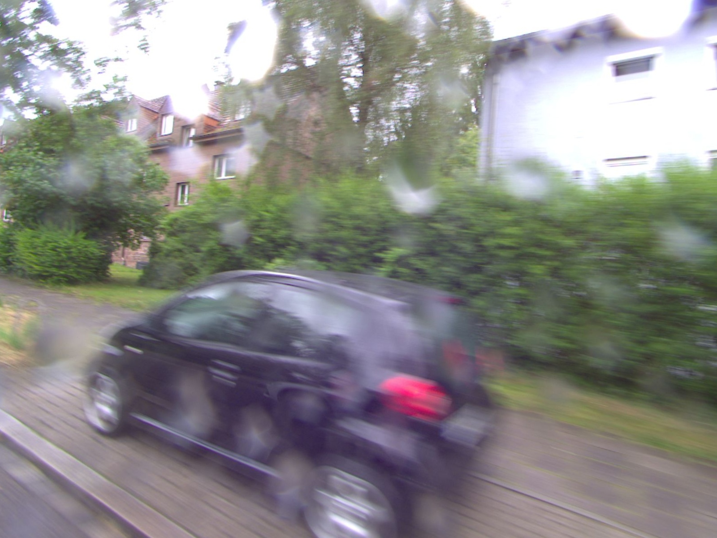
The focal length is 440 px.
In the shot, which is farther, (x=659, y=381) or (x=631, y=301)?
(x=631, y=301)

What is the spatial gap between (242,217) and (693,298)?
848 cm

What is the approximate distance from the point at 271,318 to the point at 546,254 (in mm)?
4708

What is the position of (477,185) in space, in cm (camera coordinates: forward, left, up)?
(701, -192, 128)

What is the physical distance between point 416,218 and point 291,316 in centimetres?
563

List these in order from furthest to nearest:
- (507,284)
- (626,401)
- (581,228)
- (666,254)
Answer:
(507,284)
(581,228)
(626,401)
(666,254)

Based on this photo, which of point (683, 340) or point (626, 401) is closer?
point (683, 340)

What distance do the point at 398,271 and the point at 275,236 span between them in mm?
2887

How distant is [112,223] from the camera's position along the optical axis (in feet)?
46.1

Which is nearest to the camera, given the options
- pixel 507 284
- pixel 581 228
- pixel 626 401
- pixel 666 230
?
pixel 666 230

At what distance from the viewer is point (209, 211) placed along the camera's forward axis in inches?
417

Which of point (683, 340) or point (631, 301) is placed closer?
point (683, 340)

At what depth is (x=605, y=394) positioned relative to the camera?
6193 mm

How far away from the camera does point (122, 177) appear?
1381cm

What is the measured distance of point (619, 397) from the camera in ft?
19.8

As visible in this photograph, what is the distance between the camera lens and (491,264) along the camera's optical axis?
22.5ft

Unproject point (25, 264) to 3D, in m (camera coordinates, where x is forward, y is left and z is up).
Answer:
(13.22, 9.57, 0.11)

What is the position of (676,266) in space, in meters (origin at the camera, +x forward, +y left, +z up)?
(5.29, -3.94, 0.03)

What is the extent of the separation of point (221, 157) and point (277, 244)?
13172 mm

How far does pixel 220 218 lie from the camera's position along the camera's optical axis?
10305 mm

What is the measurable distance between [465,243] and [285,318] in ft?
15.9

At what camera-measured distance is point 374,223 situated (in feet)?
26.4

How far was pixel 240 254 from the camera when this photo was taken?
9.97 m
